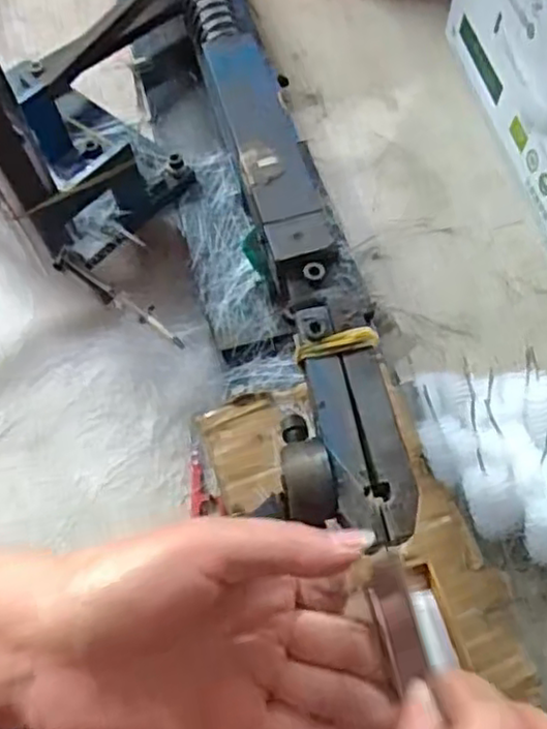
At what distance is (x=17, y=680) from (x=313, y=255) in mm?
208

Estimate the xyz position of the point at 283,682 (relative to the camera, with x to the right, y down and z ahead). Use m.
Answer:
(0.005, 0.123, 0.266)

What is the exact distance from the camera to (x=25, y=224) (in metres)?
0.395

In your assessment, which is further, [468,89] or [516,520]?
[468,89]

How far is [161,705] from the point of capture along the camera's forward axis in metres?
0.241

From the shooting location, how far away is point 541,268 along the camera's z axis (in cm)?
49.8

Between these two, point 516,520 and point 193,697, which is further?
point 516,520

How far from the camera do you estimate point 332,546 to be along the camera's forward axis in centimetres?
24.8

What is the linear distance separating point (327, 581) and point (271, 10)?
0.552 meters

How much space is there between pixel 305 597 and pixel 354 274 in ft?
0.758

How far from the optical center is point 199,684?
24.4 cm

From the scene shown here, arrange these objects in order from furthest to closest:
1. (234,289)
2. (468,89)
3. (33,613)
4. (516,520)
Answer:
(468,89) > (234,289) > (516,520) > (33,613)

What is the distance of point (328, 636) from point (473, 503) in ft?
0.430

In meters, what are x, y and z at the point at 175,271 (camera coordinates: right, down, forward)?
(-0.070, -0.068, 0.513)

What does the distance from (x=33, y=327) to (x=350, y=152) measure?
11.16 inches

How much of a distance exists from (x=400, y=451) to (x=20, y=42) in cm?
55.9

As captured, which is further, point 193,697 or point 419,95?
point 419,95

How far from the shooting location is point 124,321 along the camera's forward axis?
1.622 ft

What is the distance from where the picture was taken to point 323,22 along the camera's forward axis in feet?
2.045

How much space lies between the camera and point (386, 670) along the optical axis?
0.888 feet

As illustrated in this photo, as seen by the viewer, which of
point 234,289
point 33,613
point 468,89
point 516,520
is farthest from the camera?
point 468,89

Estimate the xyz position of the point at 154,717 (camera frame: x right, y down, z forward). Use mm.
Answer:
(-40, 123, 243)

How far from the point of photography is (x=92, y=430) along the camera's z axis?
46.3 cm
